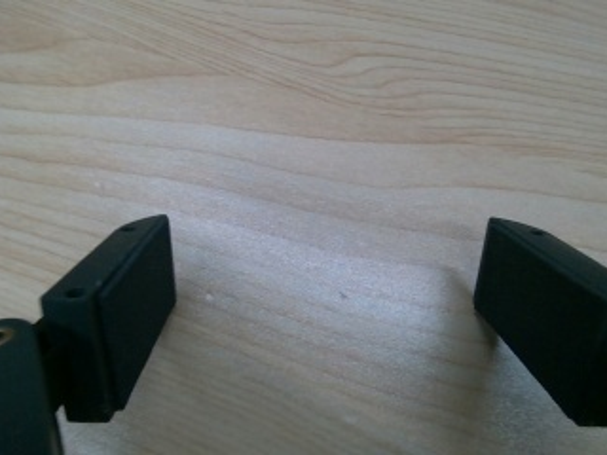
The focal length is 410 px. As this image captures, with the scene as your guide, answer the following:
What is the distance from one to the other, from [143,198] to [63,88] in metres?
0.055

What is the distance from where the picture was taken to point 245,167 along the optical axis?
0.398 ft

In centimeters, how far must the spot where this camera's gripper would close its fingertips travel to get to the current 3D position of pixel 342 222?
0.9

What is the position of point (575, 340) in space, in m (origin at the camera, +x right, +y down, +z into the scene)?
(0.043, 0.018, 0.066)

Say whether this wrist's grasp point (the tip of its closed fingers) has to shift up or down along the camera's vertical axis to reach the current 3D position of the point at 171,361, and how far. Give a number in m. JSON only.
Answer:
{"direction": "down", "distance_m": 0.025}

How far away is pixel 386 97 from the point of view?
13.6 cm

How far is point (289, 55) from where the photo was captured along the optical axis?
0.144 m

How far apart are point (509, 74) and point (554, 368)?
0.356 ft

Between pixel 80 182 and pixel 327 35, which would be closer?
pixel 80 182

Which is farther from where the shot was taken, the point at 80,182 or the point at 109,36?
the point at 109,36

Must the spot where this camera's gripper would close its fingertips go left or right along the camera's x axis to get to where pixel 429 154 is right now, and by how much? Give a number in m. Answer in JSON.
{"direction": "right", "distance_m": 0.033}

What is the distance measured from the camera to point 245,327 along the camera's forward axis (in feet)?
0.327

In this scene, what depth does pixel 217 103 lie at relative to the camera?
0.435 ft

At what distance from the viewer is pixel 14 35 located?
0.146m

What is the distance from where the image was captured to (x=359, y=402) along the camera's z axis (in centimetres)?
9.2

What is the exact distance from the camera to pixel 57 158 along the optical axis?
0.121 m

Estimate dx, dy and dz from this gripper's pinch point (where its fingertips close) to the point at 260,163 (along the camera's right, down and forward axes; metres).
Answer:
(-0.018, -0.025, 0.009)

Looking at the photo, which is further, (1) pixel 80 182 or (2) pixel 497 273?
(1) pixel 80 182

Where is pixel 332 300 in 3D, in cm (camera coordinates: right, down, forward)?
(0.7, 1.8, 10.3)

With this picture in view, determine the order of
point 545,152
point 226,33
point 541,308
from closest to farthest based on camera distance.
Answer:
point 541,308 < point 545,152 < point 226,33

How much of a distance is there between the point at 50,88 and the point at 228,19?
0.067m

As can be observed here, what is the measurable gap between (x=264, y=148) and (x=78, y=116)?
0.061 meters

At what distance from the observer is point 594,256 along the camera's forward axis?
0.111 metres

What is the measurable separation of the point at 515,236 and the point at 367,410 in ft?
0.159

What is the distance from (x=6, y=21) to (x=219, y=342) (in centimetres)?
14.7

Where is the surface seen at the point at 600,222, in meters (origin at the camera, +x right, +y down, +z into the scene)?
(0.083, -0.001, 0.116)

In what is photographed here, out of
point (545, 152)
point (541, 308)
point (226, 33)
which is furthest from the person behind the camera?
point (226, 33)
